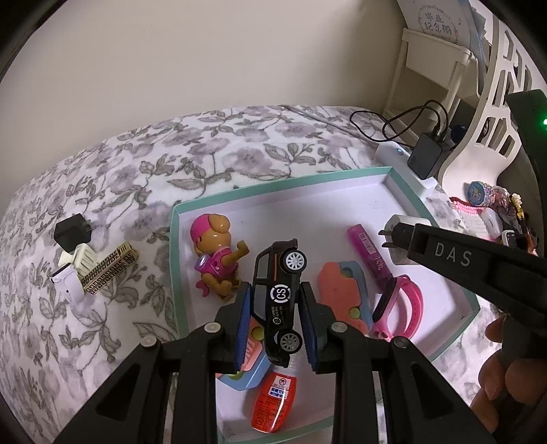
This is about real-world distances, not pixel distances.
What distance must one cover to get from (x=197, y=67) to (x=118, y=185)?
29.6 cm

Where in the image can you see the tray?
(472, 301)

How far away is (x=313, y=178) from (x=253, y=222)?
8.7 centimetres

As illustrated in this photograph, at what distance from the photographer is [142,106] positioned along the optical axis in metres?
0.35

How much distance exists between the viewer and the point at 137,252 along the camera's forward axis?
0.675ft

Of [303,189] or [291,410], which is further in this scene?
[303,189]

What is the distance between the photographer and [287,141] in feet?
1.06

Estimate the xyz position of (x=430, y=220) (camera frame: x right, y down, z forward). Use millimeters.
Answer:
(200, -18, 210)

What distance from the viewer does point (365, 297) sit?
16.5cm

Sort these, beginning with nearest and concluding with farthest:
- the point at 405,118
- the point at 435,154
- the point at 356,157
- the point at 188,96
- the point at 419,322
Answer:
the point at 419,322 < the point at 435,154 < the point at 356,157 < the point at 188,96 < the point at 405,118

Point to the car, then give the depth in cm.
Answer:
(279, 297), 10.8 cm

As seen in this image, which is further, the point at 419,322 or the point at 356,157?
the point at 356,157

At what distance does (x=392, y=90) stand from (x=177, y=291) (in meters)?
0.67

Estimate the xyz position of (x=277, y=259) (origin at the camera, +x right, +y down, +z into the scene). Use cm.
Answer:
(0.3, 1.3, 11.4)

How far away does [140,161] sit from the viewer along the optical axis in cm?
29.7

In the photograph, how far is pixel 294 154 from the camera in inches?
11.89

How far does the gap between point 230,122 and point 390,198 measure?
1.035 feet

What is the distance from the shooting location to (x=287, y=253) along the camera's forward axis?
0.11 metres

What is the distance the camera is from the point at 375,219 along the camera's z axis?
237 millimetres
